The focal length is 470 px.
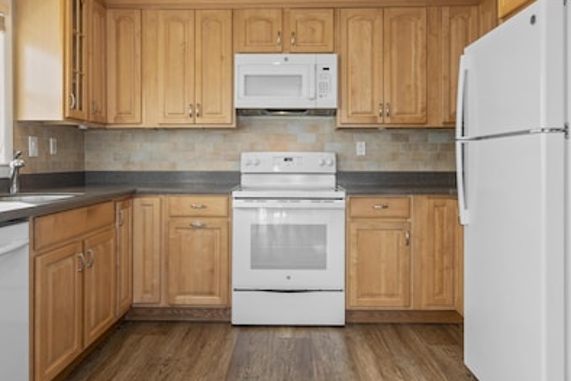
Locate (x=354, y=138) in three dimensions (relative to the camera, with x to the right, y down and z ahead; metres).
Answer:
(0.55, -0.42, 3.73)

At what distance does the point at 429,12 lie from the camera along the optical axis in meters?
3.37

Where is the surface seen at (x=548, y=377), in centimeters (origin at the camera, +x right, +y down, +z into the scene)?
(90, 64, 165)

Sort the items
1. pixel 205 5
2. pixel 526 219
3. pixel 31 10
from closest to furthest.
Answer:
pixel 526 219
pixel 31 10
pixel 205 5

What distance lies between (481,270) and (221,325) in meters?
1.81

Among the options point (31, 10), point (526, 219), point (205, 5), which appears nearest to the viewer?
point (526, 219)

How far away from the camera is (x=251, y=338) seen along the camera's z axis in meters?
2.99

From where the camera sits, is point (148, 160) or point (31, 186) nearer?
point (31, 186)

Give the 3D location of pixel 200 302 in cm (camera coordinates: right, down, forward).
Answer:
(-59, 76, 328)

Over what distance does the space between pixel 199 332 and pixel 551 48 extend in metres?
2.54

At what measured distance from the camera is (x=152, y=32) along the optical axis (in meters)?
3.43

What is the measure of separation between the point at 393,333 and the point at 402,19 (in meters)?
2.20

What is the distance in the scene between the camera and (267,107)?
3375mm

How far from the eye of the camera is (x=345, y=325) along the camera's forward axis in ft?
10.6

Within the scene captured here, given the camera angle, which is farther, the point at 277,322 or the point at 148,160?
the point at 148,160

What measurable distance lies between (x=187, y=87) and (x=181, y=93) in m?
0.06

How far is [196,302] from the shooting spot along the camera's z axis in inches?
129

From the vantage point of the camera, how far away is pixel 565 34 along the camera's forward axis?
1.58 metres

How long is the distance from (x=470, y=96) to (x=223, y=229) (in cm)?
182

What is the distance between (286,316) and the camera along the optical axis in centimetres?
319

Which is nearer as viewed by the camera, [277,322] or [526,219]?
[526,219]

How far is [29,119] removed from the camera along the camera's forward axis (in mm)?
2851

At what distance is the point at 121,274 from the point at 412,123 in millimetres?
2294
